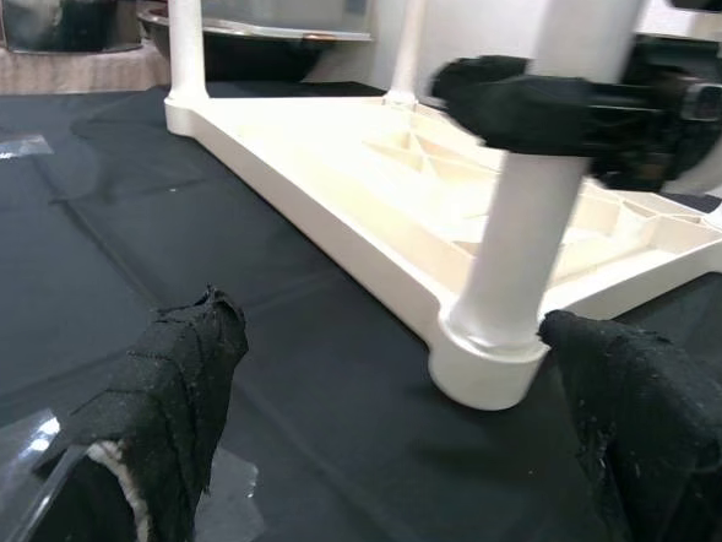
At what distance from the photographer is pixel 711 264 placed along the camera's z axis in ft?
1.189

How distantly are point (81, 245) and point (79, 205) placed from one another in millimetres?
61

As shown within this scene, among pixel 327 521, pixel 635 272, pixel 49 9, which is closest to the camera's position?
pixel 327 521

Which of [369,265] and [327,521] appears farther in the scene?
[369,265]

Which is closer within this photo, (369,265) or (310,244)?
(369,265)

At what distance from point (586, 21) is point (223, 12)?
30.11 inches

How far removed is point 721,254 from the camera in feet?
1.185

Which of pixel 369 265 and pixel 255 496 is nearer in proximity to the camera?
pixel 255 496

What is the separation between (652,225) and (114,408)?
0.415m

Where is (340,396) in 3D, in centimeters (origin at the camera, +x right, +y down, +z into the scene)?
(-0.9, 5.6, 22.1)

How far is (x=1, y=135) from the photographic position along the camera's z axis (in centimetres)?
45.6

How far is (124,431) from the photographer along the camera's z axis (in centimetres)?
6.2

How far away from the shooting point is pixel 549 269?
189 mm

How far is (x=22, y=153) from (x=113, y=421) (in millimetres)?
458

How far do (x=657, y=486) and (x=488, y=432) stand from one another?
0.150 m

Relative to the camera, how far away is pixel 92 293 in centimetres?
26.6

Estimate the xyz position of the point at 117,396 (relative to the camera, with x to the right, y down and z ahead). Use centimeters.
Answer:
(-3.3, 1.7, 6.7)

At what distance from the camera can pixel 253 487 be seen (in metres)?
0.178

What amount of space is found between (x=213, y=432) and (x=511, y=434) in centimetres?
16.1

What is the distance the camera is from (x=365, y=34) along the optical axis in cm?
83.5

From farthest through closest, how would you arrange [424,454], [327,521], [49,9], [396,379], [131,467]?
[49,9], [396,379], [424,454], [327,521], [131,467]

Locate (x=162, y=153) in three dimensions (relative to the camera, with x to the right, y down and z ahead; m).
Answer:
(-0.186, -0.109, 0.464)

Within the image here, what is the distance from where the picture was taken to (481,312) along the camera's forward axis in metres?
0.199
